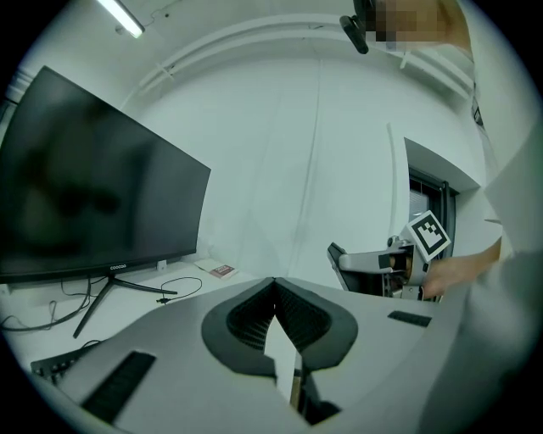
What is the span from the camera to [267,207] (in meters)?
0.689

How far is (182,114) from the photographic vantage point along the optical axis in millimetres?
1028

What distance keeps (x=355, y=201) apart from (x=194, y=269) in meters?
0.859

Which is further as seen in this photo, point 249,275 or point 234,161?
point 234,161

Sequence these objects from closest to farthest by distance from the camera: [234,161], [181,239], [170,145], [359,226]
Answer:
[170,145] < [181,239] < [359,226] < [234,161]

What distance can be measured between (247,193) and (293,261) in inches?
17.85

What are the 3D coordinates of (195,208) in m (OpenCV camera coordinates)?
(-0.296, -0.032, 0.447)

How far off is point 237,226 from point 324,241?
1.564 ft

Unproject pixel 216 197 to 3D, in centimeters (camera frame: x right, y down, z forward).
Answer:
(-35.3, -11.7, 76.5)

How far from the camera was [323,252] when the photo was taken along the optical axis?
23.64 inches

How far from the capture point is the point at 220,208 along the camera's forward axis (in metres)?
0.749

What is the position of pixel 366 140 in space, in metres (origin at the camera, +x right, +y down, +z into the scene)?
(0.578, -0.469, 0.612)

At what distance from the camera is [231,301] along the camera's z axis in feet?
0.221

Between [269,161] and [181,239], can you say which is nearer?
[181,239]

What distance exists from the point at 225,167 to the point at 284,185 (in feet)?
1.372

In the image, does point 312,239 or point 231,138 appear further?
point 231,138

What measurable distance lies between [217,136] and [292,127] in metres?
0.563

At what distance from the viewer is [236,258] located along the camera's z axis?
0.686 meters

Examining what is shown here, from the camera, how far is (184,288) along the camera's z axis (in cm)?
36.4

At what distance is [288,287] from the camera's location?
0.284 feet

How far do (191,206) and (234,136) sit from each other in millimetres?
661

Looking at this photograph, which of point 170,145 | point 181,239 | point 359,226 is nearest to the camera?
point 170,145

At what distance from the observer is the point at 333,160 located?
0.645m
